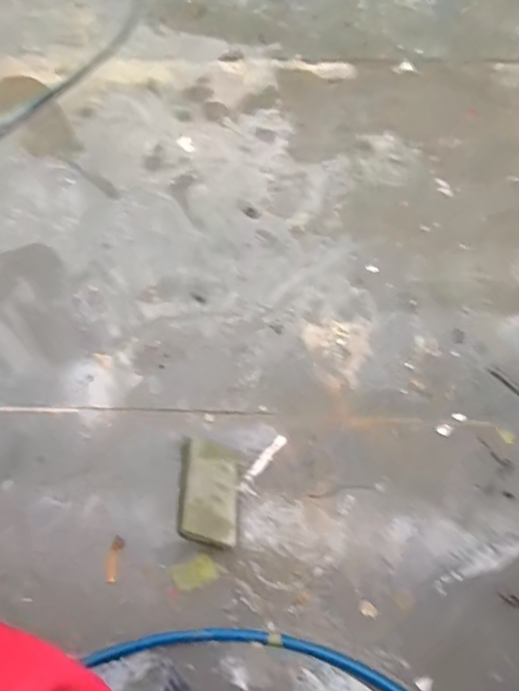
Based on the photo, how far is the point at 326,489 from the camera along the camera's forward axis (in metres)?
0.712

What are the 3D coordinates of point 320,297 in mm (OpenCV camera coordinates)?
(94, -70, 876)

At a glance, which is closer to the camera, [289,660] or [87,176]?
[289,660]

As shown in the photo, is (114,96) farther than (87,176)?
Yes

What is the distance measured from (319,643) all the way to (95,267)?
65.5cm

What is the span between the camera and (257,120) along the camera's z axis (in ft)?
3.586

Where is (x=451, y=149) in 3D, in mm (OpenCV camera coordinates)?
(348, -350, 1053)

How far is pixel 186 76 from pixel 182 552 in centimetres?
93.4

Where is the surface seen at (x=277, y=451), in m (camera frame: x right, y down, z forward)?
(0.023, 0.141, 0.741)

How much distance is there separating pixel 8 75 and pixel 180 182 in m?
0.434

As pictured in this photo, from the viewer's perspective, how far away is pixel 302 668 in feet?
1.977

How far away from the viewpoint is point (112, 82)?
45.81 inches

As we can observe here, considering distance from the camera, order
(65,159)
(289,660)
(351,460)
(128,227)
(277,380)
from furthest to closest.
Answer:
(65,159), (128,227), (277,380), (351,460), (289,660)

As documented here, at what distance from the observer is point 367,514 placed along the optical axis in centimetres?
69.1

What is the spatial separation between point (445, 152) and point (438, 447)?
22.71 inches

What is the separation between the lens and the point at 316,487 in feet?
2.344

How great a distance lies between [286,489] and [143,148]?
2.228ft

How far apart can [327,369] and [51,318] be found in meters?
0.423

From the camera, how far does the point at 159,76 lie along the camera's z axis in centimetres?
118.6

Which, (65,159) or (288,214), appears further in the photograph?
(65,159)

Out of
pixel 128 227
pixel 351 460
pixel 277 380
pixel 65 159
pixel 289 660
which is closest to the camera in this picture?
pixel 289 660

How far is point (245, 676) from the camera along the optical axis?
0.603 metres

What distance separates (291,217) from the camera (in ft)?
3.162
